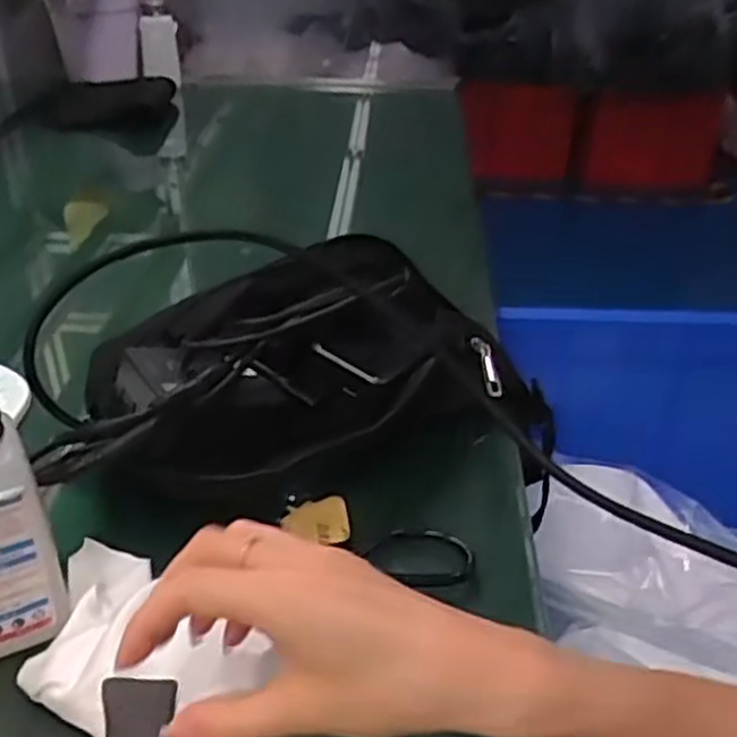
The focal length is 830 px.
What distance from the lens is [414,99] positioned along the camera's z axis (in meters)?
1.48

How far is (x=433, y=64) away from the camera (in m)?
2.65

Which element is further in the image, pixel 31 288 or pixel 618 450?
pixel 31 288

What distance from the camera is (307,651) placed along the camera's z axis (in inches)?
11.41

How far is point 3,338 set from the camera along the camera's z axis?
156.7 cm

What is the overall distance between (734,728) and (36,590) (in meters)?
0.30

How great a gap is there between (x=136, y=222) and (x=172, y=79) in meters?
0.28

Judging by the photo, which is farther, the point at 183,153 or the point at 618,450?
the point at 183,153

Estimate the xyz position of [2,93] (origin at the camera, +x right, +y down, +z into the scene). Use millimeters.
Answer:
(-576, -433, 1315)

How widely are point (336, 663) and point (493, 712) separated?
0.06 m

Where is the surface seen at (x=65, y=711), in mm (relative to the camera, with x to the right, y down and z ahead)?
(-129, 146, 354)

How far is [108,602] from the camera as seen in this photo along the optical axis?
1.337 feet

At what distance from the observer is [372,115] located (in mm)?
1502

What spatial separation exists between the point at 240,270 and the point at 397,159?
48.3 cm

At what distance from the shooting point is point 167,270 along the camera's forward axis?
1.62 m

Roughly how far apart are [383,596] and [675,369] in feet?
1.96

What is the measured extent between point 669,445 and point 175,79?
868 mm

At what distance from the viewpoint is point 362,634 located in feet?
0.94

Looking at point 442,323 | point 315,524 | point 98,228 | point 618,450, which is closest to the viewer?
point 315,524

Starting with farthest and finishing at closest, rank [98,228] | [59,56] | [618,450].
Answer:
[98,228] > [59,56] > [618,450]

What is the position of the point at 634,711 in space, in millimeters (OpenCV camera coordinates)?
(98, 126, 304)

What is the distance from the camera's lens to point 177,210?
4.741ft

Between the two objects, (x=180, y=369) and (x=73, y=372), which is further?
(x=73, y=372)
